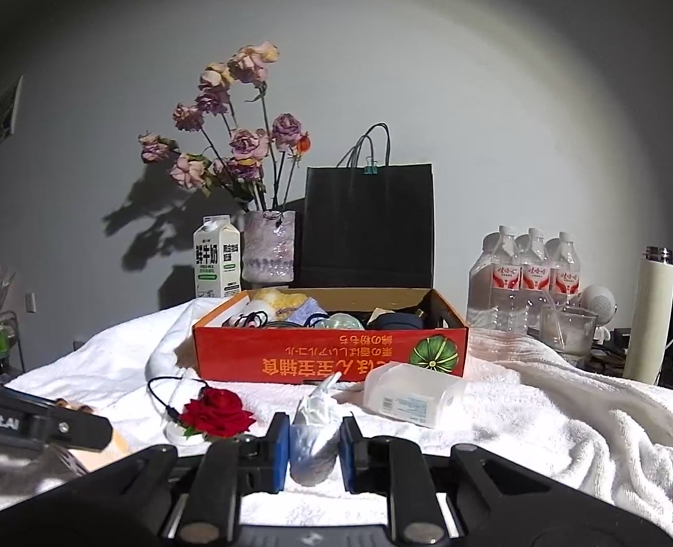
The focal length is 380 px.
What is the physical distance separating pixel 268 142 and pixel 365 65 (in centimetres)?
31.5

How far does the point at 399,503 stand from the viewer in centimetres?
6.0

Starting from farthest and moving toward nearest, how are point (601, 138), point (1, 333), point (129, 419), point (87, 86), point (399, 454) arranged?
point (1, 333) > point (87, 86) > point (601, 138) > point (129, 419) > point (399, 454)

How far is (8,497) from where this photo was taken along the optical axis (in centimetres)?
15.8

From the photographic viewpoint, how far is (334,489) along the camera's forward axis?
0.718ft

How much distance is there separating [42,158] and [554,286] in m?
1.758

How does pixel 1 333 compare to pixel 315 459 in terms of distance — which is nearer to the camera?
pixel 315 459

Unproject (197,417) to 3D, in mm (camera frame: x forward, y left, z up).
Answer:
(289, 116, -118)

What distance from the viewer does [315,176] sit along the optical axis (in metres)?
0.722

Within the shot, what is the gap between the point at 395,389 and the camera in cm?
32.9

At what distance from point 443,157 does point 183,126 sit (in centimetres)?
52.8

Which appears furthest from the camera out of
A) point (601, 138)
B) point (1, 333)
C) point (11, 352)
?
point (11, 352)

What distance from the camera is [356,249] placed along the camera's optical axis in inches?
27.55

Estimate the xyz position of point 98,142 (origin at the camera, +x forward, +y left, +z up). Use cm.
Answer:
(105.1, 78.1, 47.3)

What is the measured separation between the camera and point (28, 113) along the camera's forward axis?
122.1cm

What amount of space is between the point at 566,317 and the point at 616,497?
29.6 cm

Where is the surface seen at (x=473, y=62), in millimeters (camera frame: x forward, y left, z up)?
(695, -295, 463)

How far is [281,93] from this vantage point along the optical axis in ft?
2.737

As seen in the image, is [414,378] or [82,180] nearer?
[414,378]

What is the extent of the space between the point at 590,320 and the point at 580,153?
420 mm

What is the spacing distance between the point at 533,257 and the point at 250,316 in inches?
21.08

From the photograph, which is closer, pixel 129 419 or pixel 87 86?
pixel 129 419

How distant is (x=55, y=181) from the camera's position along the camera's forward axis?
1145mm
